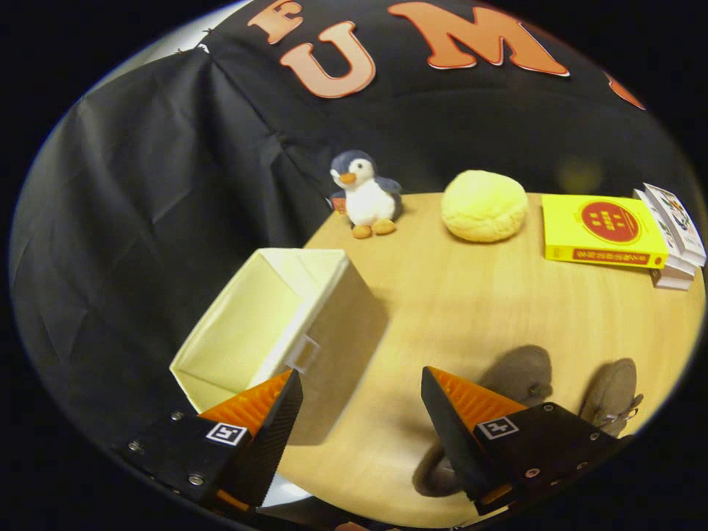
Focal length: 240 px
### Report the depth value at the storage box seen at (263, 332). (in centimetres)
38.2 cm

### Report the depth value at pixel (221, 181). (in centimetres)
71.8 cm

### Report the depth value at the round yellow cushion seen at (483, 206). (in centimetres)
34.9 cm

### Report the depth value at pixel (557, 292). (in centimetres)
27.4 cm

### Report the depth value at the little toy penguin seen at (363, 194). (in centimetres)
51.6 cm

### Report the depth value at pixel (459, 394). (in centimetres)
9.5 cm

